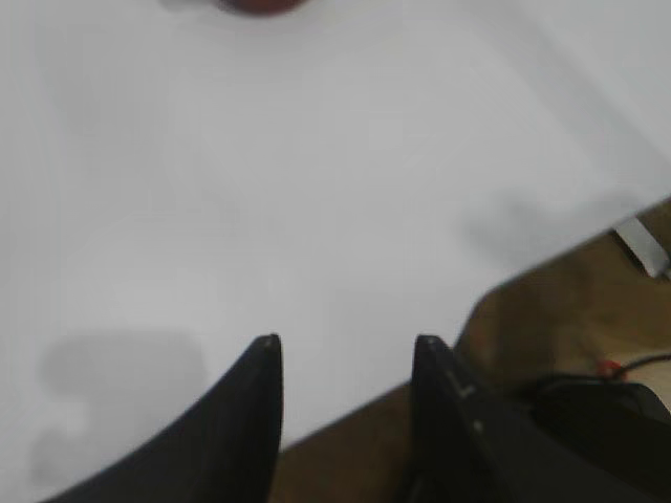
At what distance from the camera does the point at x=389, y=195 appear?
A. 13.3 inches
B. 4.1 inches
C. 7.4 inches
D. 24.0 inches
A
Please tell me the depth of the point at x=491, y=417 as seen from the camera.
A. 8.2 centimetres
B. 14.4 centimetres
A
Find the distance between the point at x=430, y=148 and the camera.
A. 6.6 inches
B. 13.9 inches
B
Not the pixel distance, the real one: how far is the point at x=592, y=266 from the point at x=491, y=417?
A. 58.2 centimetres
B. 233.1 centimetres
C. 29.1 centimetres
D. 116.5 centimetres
D
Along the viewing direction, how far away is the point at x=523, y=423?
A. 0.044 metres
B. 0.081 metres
B
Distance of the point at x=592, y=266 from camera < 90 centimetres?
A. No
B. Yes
A
